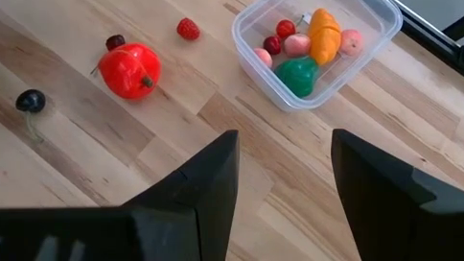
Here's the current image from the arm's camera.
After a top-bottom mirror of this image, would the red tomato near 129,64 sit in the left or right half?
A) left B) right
A) left

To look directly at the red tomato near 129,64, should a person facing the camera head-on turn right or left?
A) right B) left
A) right

